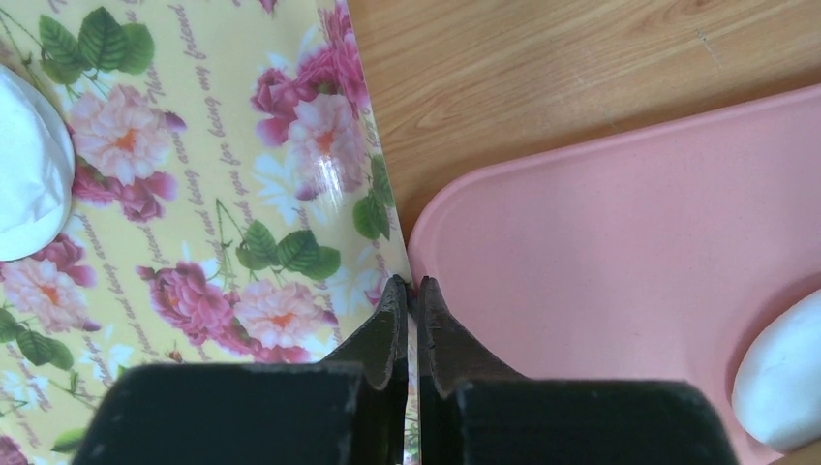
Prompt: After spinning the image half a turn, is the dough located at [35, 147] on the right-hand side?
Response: yes

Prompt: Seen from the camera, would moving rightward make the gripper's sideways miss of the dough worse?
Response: yes

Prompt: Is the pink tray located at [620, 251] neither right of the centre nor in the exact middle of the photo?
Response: no

